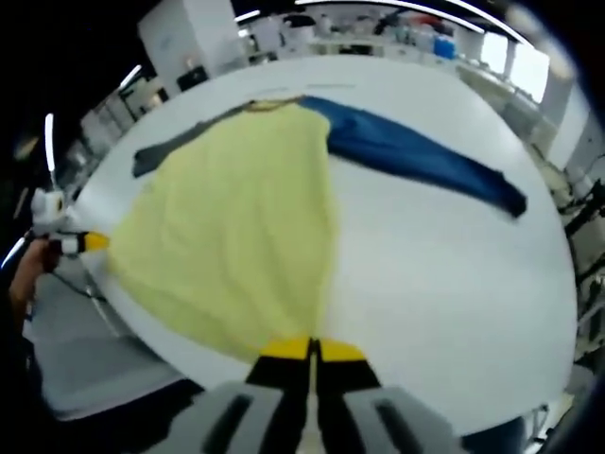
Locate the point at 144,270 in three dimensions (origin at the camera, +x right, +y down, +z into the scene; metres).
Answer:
(-0.211, 0.032, 0.186)

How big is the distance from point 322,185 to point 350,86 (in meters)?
0.352

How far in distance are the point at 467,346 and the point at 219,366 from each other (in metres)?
0.204

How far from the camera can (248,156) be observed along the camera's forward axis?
245 mm

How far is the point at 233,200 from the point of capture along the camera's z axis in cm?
20.9

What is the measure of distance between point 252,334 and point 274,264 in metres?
0.060

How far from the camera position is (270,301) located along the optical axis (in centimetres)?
14.2

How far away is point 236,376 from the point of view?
0.124 meters

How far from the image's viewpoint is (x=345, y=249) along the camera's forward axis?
16.3cm

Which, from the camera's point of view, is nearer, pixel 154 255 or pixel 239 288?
pixel 239 288

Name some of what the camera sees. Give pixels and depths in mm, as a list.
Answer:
- grey sleeve (180, 142): 335 mm
- blue sleeve (424, 156): 201 mm
- collar (269, 105): 323 mm

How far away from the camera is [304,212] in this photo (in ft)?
0.605

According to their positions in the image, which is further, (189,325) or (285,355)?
(189,325)

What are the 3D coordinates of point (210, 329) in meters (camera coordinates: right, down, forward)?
(-0.085, 0.072, 0.143)

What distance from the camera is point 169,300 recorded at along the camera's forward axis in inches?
6.41

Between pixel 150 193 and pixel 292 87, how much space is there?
406mm

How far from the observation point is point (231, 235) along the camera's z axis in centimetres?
18.6

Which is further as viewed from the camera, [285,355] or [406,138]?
[406,138]
